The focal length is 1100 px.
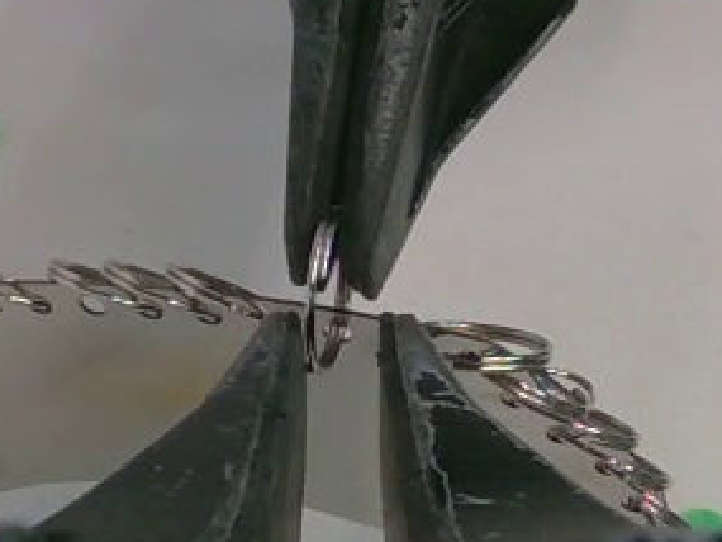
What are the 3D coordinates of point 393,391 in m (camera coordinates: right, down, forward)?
(0.003, 0.013, 0.118)

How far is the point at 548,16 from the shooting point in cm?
18.5

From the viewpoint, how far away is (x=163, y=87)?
0.365 meters

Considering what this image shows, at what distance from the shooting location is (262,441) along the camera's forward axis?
0.323ft

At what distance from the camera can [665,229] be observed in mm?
302

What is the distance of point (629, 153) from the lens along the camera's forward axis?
319mm

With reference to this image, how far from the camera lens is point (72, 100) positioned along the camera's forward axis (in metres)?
0.368

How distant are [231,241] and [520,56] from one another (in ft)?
0.513

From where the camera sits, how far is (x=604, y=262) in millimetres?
298

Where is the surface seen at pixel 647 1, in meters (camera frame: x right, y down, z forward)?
(0.094, -0.089, 0.356)

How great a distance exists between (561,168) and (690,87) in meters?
0.051

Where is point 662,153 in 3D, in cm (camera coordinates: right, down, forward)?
(8.8, -3.5, 31.7)

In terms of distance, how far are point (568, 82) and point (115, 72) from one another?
0.504 feet

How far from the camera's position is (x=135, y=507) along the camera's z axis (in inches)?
3.29

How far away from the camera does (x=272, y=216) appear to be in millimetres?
325
